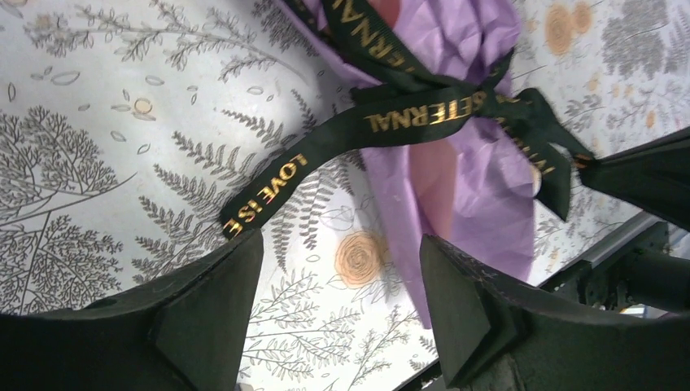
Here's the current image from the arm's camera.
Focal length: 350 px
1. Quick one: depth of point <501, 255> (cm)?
around 24.5 centimeters
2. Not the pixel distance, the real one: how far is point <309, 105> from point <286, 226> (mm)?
around 76 millimeters
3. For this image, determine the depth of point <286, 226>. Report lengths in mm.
around 217 millimeters
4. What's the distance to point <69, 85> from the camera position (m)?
around 0.160 meters
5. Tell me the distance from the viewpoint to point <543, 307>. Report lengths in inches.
around 2.8 inches
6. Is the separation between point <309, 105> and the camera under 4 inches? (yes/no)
no
